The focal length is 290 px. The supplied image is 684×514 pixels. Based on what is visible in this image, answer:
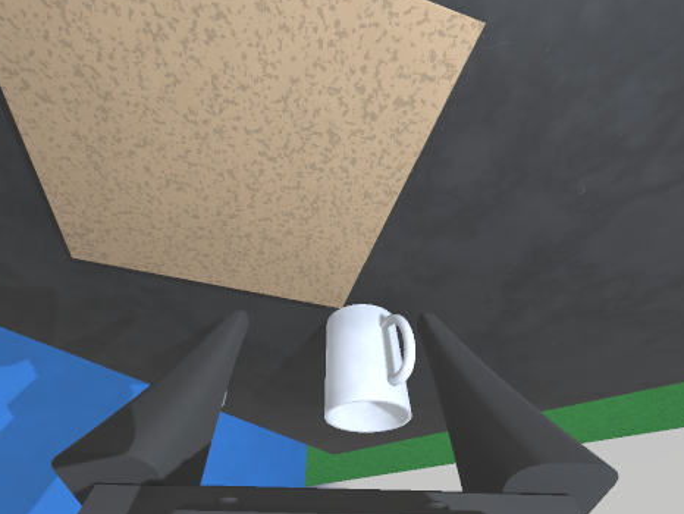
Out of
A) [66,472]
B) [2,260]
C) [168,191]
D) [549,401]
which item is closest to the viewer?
[66,472]

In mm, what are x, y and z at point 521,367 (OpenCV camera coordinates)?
(256, 159, 433)

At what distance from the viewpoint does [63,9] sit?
13.4 centimetres

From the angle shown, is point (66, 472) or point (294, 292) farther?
point (294, 292)

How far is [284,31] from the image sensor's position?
5.64 inches

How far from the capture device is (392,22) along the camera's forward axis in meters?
0.143

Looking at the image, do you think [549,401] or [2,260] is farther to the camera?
[549,401]

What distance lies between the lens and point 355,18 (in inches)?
5.56

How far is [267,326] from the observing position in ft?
1.171

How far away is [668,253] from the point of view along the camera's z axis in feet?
0.938

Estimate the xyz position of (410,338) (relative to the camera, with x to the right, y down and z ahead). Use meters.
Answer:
(0.061, 0.074, 0.269)

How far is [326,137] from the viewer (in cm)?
18.0

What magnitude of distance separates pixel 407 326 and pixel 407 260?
6.3 cm

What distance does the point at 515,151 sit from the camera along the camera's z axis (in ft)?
0.704

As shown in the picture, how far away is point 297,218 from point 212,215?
6.5 cm

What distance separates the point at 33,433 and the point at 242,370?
1.006 feet

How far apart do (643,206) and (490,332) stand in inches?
7.58
